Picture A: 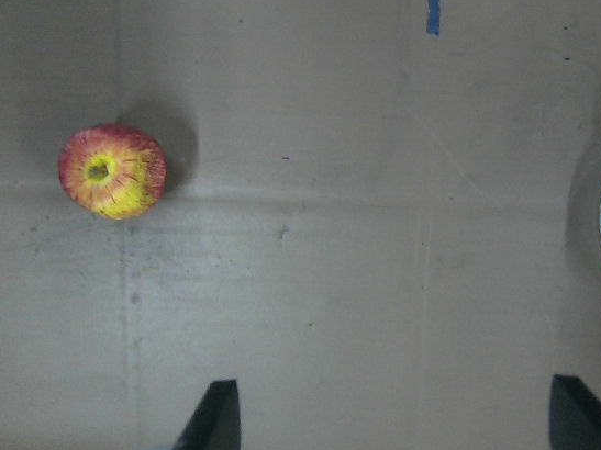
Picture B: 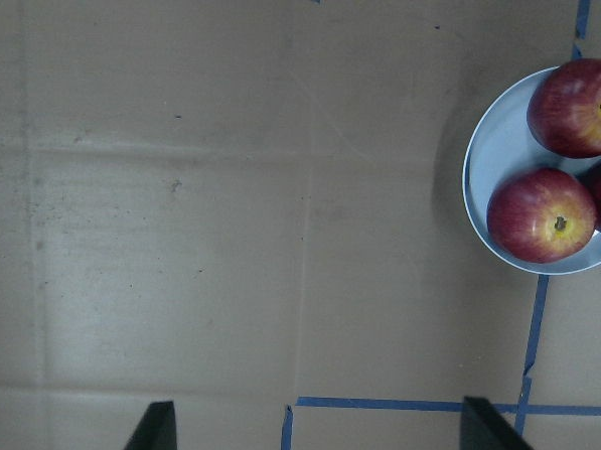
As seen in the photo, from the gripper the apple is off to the right.
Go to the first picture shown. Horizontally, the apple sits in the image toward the left.
